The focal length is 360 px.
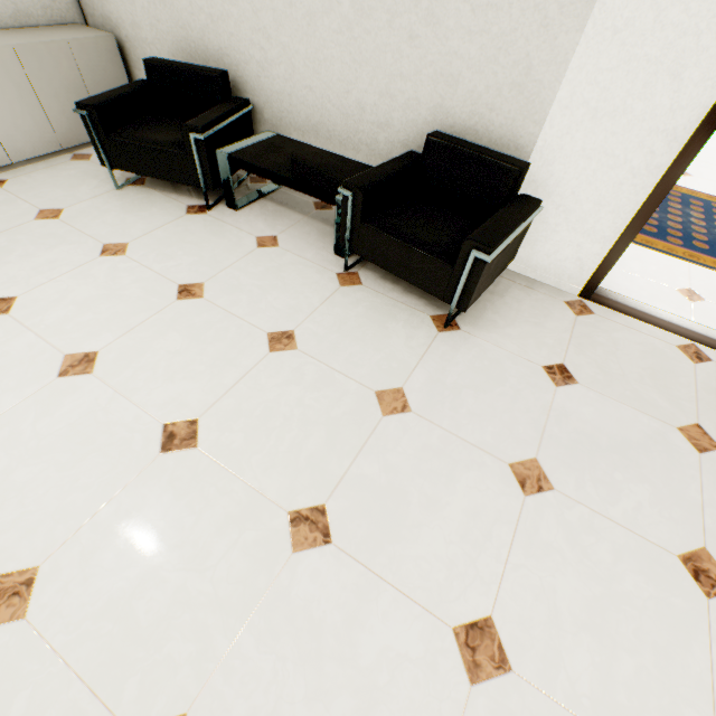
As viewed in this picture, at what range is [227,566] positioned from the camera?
1365 mm

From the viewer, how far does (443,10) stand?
81.8 inches

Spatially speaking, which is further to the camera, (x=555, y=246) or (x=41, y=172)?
(x=41, y=172)

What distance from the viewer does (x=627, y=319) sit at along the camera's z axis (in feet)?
8.39

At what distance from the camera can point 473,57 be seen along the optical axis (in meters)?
2.14

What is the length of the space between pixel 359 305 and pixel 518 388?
3.62 feet

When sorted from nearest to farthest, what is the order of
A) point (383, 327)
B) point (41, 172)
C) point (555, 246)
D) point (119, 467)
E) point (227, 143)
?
point (119, 467) → point (383, 327) → point (555, 246) → point (227, 143) → point (41, 172)

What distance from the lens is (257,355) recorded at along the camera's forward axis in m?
2.04

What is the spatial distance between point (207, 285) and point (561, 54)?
2445mm

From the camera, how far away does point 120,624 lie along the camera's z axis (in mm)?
1227

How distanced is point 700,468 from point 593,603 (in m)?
1.02

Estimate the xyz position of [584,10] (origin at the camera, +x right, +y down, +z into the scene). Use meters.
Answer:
(1.14, -1.75, 1.80)

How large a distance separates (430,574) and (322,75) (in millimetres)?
3247

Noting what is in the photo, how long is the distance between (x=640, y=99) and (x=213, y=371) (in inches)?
106

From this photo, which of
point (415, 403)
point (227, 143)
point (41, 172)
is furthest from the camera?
point (41, 172)

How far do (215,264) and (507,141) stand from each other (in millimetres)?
2122

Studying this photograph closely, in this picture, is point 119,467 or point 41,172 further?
point 41,172

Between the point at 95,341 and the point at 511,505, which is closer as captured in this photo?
the point at 511,505

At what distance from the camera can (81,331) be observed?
2037 millimetres

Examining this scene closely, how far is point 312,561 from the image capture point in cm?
140

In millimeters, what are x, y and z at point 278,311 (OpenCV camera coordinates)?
(-511, -297, 2287)

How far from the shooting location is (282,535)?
145cm

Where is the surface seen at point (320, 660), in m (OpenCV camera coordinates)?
(-0.13, 1.03, 1.21)
